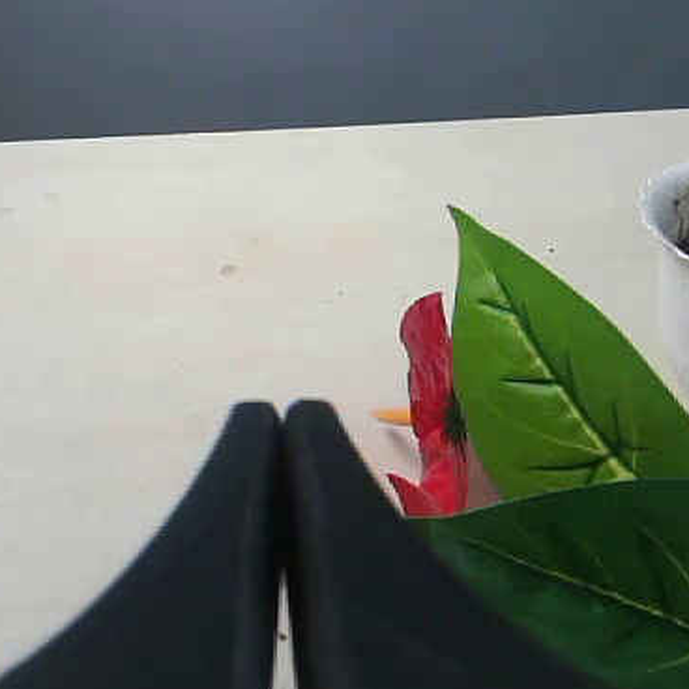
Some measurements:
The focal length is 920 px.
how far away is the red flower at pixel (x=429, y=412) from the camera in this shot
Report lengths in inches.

about 14.0 in

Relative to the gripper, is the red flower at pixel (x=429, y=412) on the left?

no

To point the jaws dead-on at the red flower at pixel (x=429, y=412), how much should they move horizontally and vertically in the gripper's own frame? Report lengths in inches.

2.4 in right / 4.8 in down

